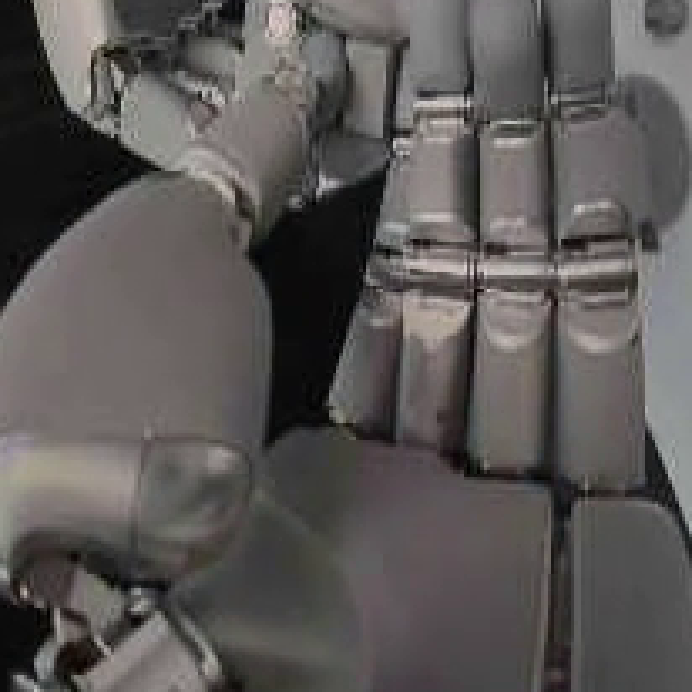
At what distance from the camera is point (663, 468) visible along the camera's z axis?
22.5 cm

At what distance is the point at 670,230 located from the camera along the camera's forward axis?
0.185 metres

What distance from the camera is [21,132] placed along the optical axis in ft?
3.208

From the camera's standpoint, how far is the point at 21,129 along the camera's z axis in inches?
38.59

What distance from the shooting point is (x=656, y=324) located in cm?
21.0

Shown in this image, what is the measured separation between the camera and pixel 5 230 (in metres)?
0.854

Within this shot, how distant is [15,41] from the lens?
1.099 meters

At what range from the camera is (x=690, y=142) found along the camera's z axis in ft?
0.518
